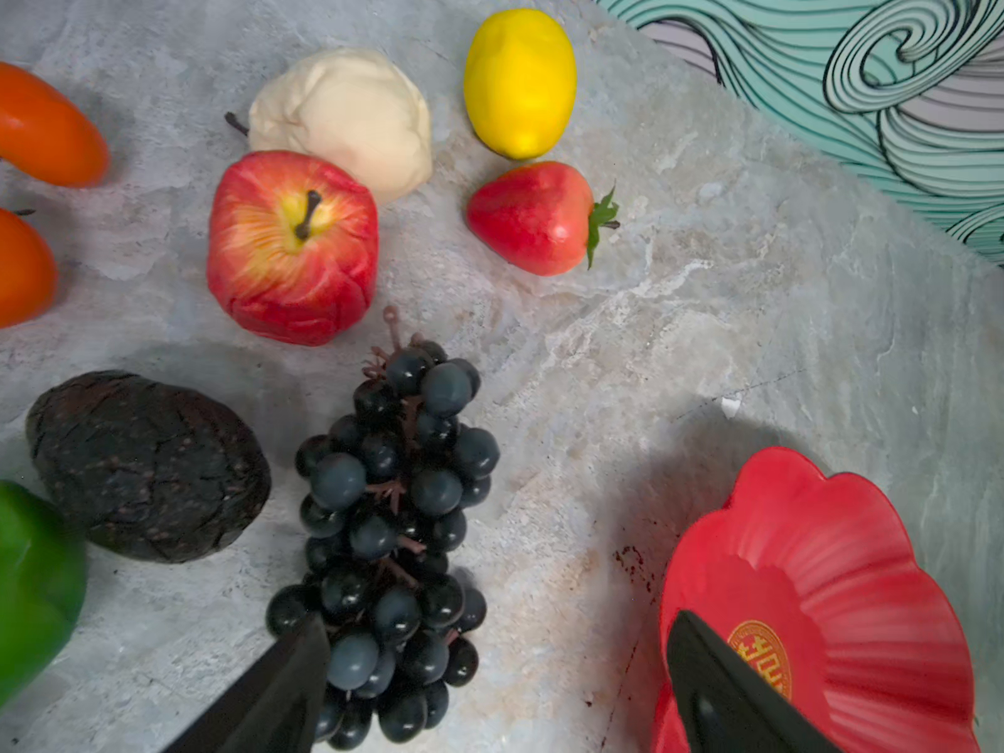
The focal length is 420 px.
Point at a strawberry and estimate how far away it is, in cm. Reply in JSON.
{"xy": [533, 213], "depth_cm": 23.0}
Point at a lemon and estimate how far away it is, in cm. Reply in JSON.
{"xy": [521, 66], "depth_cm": 23.6}
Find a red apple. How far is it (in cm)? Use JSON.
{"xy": [290, 273], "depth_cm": 15.1}
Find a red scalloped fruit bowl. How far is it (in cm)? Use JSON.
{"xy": [797, 571], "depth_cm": 28.4}
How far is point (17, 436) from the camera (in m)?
0.160
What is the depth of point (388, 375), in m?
0.161
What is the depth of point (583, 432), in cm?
25.7
